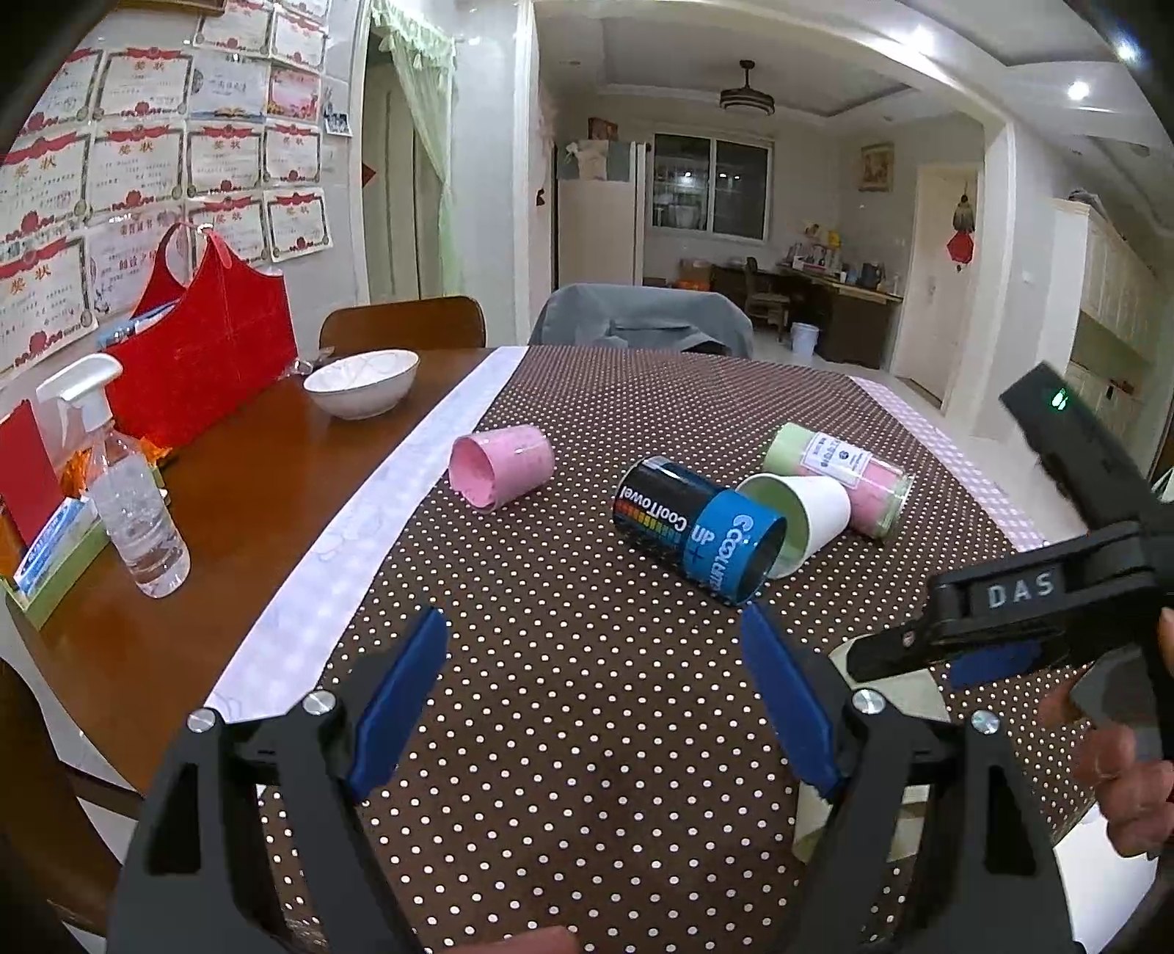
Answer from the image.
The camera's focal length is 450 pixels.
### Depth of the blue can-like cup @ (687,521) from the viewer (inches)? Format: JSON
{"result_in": 11.0}

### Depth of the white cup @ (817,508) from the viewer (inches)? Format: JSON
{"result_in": 11.0}

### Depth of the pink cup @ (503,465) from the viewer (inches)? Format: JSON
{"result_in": 13.6}

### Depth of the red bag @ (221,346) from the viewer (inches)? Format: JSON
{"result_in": 21.6}

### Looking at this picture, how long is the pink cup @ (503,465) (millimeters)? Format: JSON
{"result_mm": 95}

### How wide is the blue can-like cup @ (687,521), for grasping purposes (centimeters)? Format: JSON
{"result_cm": 6.0}

